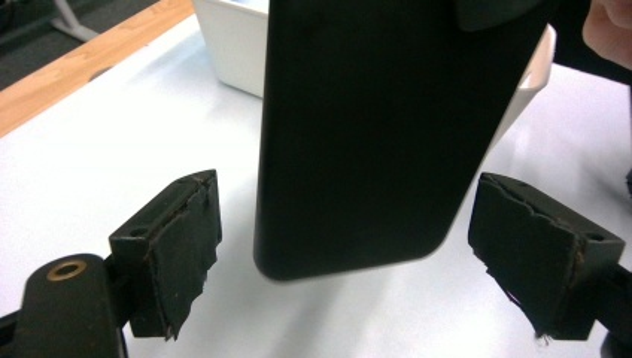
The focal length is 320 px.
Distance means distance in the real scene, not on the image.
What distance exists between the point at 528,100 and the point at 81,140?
1.146 feet

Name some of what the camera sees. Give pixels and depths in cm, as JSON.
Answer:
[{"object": "black phone case", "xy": [373, 127], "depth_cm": 8.2}]

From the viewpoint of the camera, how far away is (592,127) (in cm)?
31.1

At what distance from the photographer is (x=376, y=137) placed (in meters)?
0.083

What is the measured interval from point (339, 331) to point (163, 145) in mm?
209

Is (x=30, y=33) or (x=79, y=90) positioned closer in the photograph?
(x=79, y=90)

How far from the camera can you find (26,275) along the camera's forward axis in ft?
0.695

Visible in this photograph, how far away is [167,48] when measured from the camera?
14.50 inches

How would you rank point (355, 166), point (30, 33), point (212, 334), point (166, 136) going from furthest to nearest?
1. point (30, 33)
2. point (166, 136)
3. point (212, 334)
4. point (355, 166)

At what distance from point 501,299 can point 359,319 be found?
0.315 ft

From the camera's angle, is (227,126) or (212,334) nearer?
(212,334)

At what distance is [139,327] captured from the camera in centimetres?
6.0

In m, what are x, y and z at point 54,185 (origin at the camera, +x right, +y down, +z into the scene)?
(-0.207, 0.005, 0.254)

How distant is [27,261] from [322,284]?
200 millimetres

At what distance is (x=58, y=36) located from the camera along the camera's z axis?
1.487 meters

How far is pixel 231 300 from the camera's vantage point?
20.6cm

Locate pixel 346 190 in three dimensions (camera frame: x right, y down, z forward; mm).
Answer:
(8, 3, 85)

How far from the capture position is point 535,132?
30.5 centimetres
